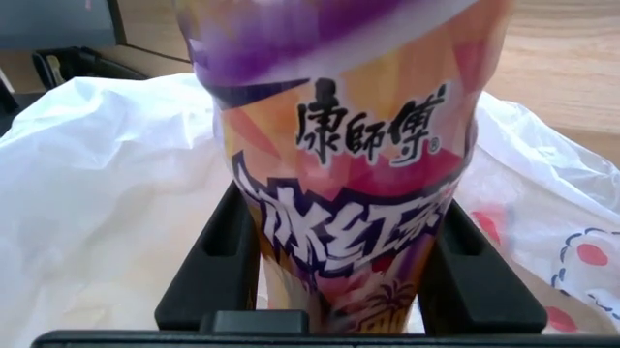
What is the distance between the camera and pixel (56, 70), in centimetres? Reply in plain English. Pixel (56, 70) has a depth from the camera of 49.3 centimetres.
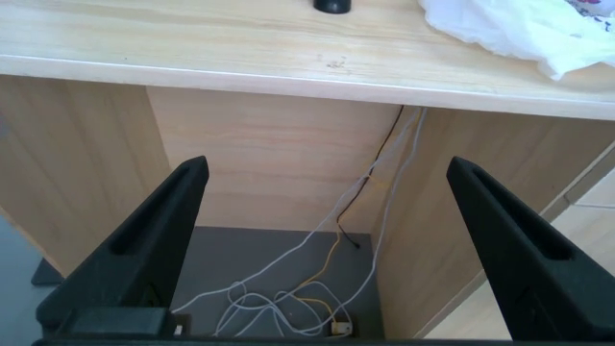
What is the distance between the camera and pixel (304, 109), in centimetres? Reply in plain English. Pixel (304, 109) has a depth from the camera of 87.2 centimetres.
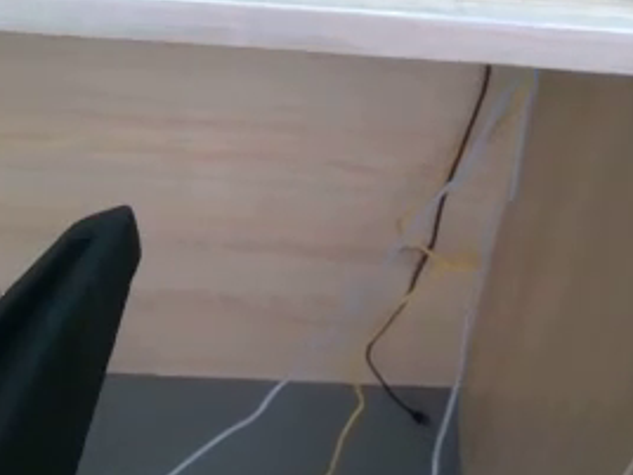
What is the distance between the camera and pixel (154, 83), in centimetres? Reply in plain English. Pixel (154, 83) has a depth from the camera of 89.6 centimetres.
